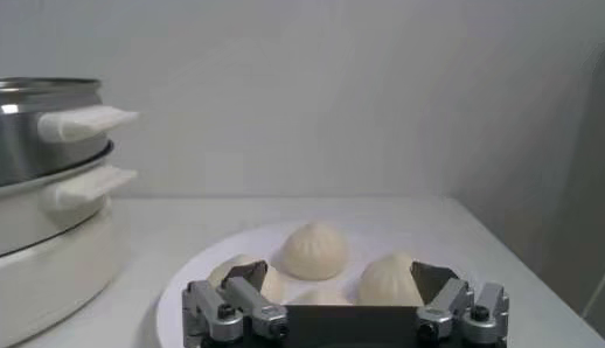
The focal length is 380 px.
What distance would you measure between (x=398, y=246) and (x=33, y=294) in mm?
412

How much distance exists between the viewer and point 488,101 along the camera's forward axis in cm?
64.6

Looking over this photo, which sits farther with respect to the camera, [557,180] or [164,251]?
[557,180]

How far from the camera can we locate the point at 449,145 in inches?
26.57

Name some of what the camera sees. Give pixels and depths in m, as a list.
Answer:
- buns (317, 251): 0.437 m

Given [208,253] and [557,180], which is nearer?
[208,253]

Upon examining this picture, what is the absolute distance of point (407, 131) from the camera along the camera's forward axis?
2.190 feet

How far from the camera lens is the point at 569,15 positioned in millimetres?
597

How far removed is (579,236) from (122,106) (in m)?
0.90

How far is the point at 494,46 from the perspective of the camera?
616mm

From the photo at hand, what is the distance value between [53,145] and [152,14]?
0.37 meters

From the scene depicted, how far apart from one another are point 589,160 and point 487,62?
0.28m

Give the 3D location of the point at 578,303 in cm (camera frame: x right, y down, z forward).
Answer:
(59.3, 27.7, 78.1)

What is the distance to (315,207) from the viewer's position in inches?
25.97

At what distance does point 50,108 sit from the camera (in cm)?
32.2

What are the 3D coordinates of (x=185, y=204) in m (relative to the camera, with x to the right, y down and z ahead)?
(-0.198, 0.053, 0.657)

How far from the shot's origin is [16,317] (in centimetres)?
32.6
